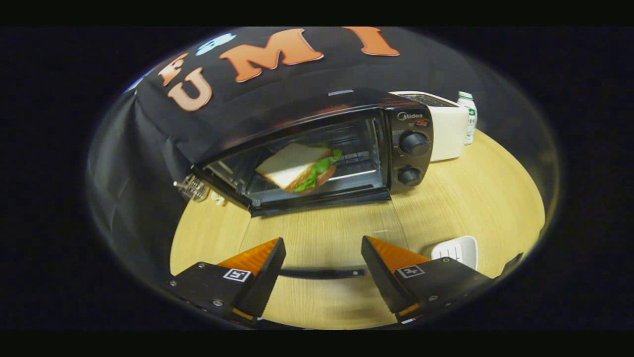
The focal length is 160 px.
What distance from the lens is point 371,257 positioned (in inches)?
4.45

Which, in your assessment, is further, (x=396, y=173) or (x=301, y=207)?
(x=301, y=207)

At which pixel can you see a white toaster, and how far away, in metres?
(448, 129), 0.226 metres

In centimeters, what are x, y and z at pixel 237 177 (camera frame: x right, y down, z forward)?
(-18.0, -1.9, 31.6)

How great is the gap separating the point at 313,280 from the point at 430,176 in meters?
0.319

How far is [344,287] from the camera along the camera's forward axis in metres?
0.205

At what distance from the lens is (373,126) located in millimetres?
171

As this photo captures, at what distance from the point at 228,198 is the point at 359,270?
29.8 cm

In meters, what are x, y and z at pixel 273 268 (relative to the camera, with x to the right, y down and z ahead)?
(-0.036, 0.072, 0.104)

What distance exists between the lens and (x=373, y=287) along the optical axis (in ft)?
0.624

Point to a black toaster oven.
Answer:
[317, 148]

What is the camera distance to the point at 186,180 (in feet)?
1.709

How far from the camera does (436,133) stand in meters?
0.237

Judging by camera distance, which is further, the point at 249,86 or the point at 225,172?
the point at 249,86

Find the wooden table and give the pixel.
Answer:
(485, 198)

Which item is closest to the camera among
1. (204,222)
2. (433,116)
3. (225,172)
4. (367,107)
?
(367,107)

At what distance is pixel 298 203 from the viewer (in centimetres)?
31.5

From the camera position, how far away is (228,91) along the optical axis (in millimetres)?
488

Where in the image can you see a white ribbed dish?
[458,249]

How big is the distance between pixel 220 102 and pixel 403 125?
74.7cm

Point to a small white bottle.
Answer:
(468, 116)

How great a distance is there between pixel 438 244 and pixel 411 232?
5.4 centimetres
